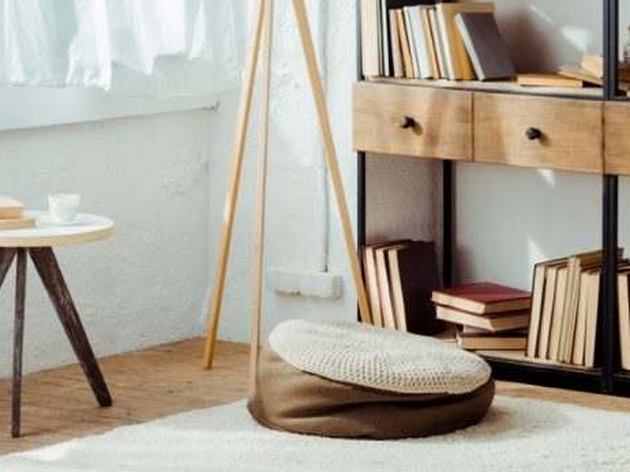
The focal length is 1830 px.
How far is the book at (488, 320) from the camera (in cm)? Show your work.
Endpoints: (435, 317), (528, 322)
Physical size ≈ 28.2 cm
Size in pixels = √((528 − 435)² + (322 − 317)²) = 93 px
Distance = focal length × physical size ÷ size in pixels = 1830 × 28.2 ÷ 93 = 554.9 cm
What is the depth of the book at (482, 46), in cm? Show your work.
Endpoints: (473, 12), (497, 81)
Physical size ≈ 22.0 cm
Size in pixels = √((497 − 473)² + (81 − 12)²) = 73 px
Distance = focal length × physical size ÷ size in pixels = 1830 × 22.0 ÷ 73 = 551.5 cm
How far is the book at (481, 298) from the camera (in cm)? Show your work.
Endpoints: (431, 298), (531, 298)
Physical size ≈ 30.5 cm
Size in pixels = 531 − 431 = 100 px
Distance = focal length × physical size ÷ size in pixels = 1830 × 30.5 ÷ 100 = 558.1 cm
